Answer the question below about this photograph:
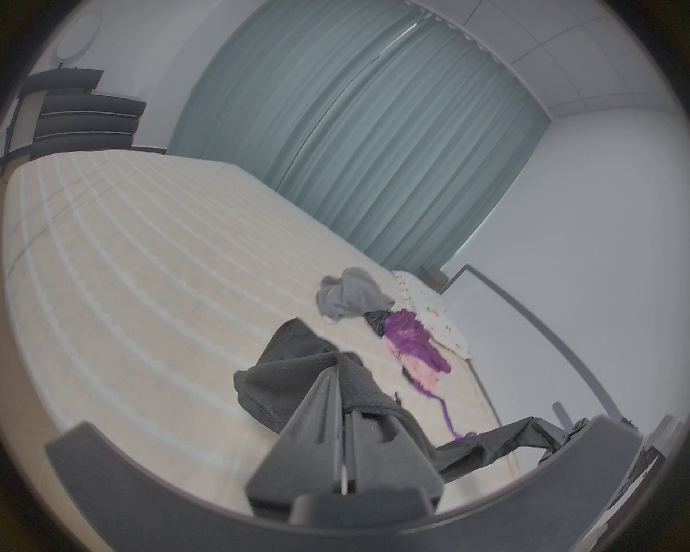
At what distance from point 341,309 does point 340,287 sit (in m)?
0.071

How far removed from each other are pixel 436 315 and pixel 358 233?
1012 mm

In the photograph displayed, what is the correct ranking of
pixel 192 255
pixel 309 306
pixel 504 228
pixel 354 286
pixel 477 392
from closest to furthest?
pixel 192 255
pixel 309 306
pixel 354 286
pixel 477 392
pixel 504 228

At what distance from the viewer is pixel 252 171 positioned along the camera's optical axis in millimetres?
1455

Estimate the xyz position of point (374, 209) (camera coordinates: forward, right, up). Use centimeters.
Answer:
(154.0, 25.7, 57.4)

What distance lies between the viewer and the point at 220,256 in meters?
0.410

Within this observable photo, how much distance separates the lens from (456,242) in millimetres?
1604

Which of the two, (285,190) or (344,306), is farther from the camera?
(285,190)

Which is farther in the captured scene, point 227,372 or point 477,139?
point 477,139

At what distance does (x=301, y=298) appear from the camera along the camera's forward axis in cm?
49.6

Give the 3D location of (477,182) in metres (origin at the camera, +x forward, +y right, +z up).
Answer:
(1.351, 1.206, 0.847)

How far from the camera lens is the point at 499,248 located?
3.747ft

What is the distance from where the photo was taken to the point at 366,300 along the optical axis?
582 millimetres

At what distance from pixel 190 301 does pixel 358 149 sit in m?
1.577

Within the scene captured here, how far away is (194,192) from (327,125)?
126.3 cm

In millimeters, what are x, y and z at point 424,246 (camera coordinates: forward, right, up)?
(1683, 765, 283)

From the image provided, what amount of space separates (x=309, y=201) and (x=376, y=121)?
2.921ft

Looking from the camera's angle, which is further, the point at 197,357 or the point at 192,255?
the point at 192,255

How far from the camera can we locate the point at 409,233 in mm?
1627

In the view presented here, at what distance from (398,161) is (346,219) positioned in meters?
0.664

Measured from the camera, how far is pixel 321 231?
113.9 centimetres

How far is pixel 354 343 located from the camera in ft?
1.604

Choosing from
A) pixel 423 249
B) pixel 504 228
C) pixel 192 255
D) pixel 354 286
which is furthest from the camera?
pixel 423 249
